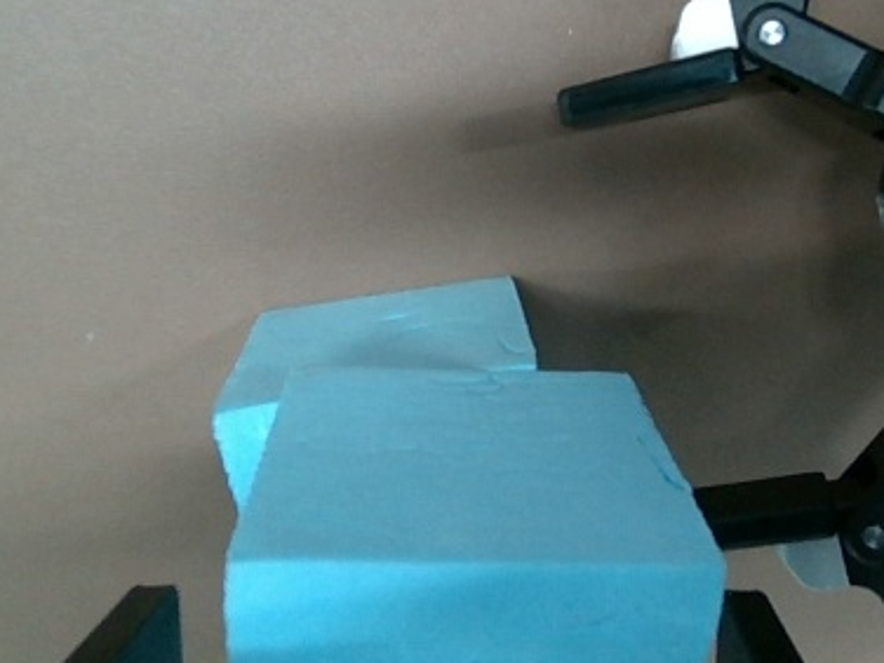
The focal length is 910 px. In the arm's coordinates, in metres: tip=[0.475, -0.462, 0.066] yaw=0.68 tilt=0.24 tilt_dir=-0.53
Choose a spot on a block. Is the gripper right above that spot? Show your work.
Block: pixel (473, 563)
Going straight down, the gripper lands at: (444, 414)
Gap right in the image: about 0.003 m
Gap up in the image: about 0.042 m (measured parallel to the ground, though from here the point appears below the landing spot)
Image right, in the arm's axes = (cos(yaw), sin(yaw)) = (cos(0.68), sin(0.68)) = (0.778, 0.629)
Image up, in the arm's axes = (-sin(yaw), cos(yaw)) = (-0.629, 0.778)
Move = gap right * image right + gap up * image up = 0.003 * (0.778, 0.629) + 0.042 * (-0.629, 0.778) = (-0.024, 0.035) m
New position = tip + move = (0.475, -0.462) + (-0.024, 0.035) = (0.451, -0.427) m
Length of the move = sqrt((-0.024)^2 + 0.035^2) = 0.042 m
Lined up (within 0.02 m)? 0.042 >= 0.02, so no
